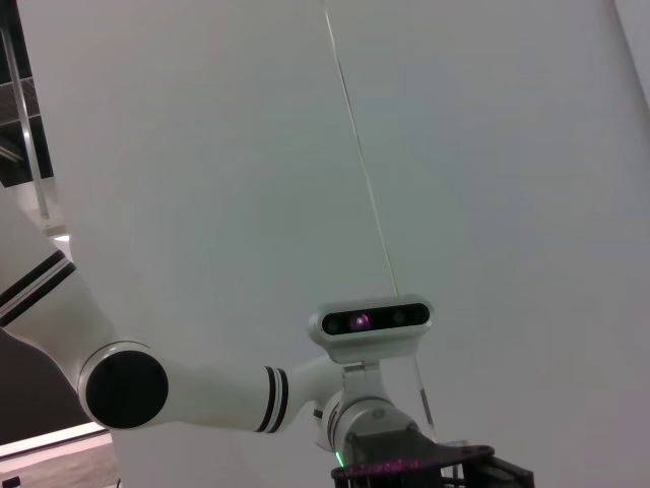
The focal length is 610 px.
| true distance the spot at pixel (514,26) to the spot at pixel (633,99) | 200 millimetres |
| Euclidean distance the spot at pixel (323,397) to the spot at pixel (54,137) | 553 millimetres |
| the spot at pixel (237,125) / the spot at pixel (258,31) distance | 141 millimetres |
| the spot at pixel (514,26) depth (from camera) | 898 millimetres |
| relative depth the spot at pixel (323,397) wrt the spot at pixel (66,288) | 100 millimetres |
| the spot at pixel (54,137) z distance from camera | 845 millimetres |
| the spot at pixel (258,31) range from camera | 879 millimetres |
